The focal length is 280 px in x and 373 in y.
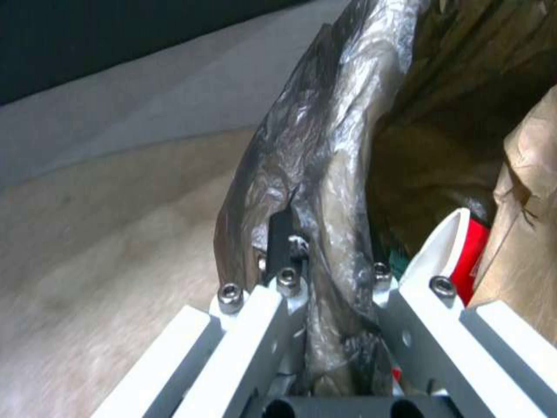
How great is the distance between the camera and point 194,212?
0.47m

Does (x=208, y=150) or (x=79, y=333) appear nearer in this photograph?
(x=79, y=333)

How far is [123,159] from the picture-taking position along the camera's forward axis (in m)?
0.50

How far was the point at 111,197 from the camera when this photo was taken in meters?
0.47

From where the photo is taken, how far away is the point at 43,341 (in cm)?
37.2

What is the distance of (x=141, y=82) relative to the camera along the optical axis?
41.6 centimetres

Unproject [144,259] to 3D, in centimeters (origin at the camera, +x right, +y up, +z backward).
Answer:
(-20.3, -5.6, -42.9)

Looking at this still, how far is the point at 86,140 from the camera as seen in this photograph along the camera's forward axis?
0.46m

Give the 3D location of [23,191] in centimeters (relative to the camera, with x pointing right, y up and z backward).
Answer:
(-42.6, 2.3, -46.7)

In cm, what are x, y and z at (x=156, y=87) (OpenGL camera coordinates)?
(-18.6, 14.0, -43.0)

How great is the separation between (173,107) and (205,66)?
3.20 inches

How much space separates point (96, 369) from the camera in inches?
14.17

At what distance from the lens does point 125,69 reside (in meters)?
0.40

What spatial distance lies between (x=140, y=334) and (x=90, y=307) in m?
0.08

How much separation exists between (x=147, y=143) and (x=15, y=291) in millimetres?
249

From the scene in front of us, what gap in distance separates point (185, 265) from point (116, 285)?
0.10 meters

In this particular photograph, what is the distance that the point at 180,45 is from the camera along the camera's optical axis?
39.3 centimetres

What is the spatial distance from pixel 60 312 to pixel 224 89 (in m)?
0.34

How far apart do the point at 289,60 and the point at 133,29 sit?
0.23m

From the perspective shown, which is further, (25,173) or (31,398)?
(25,173)
